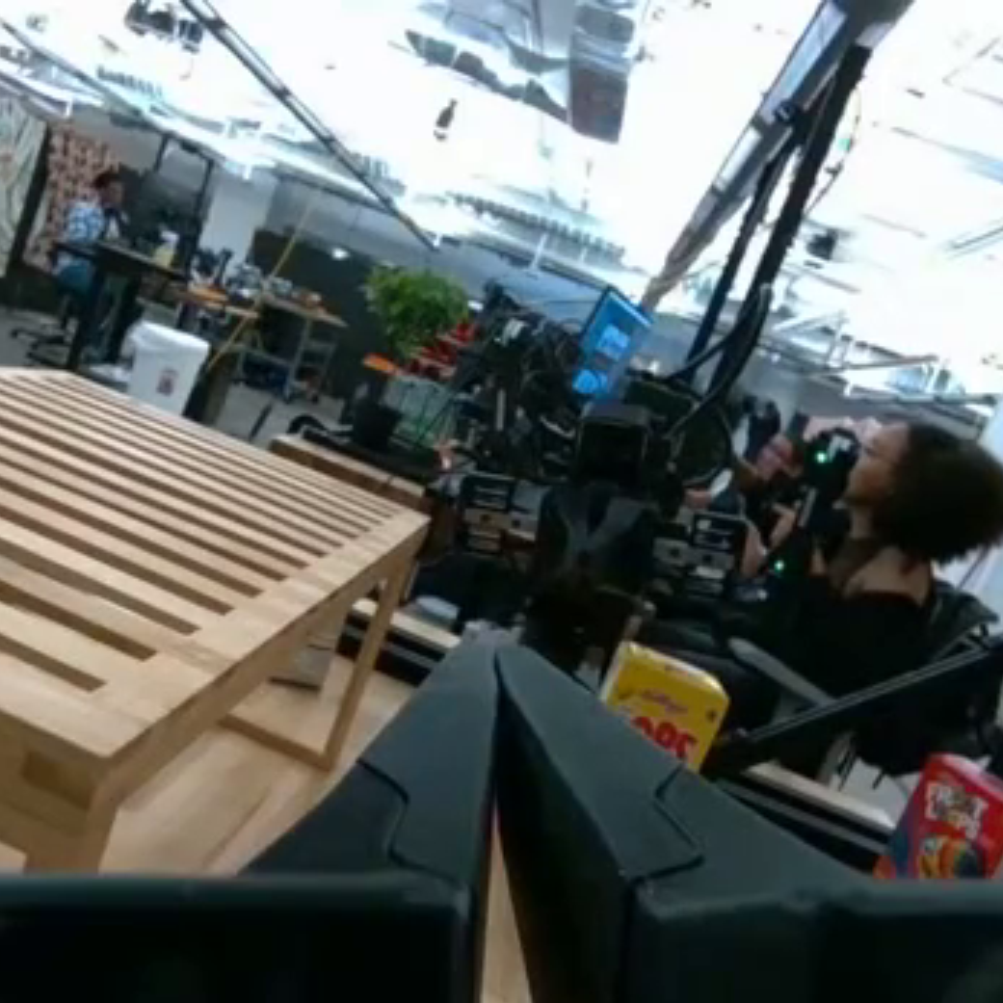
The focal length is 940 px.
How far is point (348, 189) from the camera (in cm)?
539.2
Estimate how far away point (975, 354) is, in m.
5.01
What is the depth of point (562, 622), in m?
0.75
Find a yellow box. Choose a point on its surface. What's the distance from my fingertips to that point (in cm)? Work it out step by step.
Where the fingertips would meet: pixel (503, 692), depth ≈ 11.0 cm
Yellow box: pixel (663, 695), depth ≈ 60.8 cm
Ahead = object depth - fingertip depth = 60.8 - 11.0 = 49.8 cm
Right of the fingertips ≈ 15.0 cm
Down from the fingertips ≈ 8.9 cm
Straight-line distance = sqrt(ahead^2 + right^2 + down^2) = sqrt(49.8^2 + 15.0^2 + 8.9^2) = 52.8 cm
